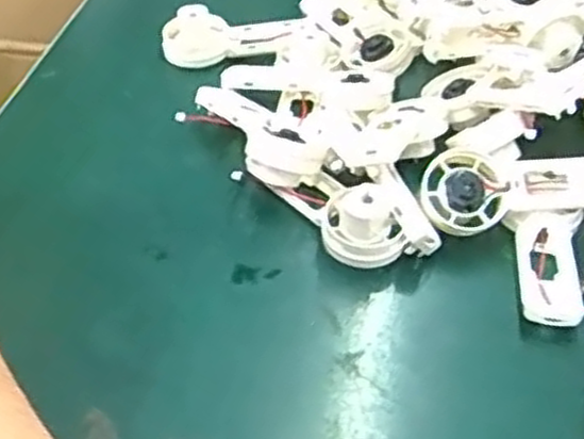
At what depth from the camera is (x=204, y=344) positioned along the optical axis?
347 millimetres

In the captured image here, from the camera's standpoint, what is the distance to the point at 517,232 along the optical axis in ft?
1.301

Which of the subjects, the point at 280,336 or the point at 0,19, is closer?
the point at 280,336

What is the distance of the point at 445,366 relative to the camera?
344mm

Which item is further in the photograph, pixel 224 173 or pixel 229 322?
pixel 224 173

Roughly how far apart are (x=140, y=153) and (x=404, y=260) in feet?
0.491

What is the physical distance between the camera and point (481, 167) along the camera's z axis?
392 mm

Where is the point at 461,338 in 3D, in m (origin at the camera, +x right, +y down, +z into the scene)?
(0.072, 0.051, 0.357)

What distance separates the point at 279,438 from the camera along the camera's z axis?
1.035 feet

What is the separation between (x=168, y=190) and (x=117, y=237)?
0.040m

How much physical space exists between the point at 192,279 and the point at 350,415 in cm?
9.5

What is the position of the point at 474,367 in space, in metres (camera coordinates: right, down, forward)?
(0.075, 0.061, 0.344)

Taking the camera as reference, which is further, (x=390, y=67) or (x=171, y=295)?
(x=390, y=67)

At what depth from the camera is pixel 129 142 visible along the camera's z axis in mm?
440

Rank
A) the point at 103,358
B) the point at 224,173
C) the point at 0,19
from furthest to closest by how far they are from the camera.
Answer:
the point at 0,19 > the point at 224,173 > the point at 103,358

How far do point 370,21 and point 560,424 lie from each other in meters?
0.269

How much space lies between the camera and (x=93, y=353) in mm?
341

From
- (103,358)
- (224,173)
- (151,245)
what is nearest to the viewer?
(103,358)

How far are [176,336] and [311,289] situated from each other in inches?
2.58

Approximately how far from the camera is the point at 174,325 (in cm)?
35.3

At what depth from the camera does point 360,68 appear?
460mm

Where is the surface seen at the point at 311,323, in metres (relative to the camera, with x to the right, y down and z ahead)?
(0.008, 0.045, 0.358)

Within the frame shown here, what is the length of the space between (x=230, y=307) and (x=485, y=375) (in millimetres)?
111
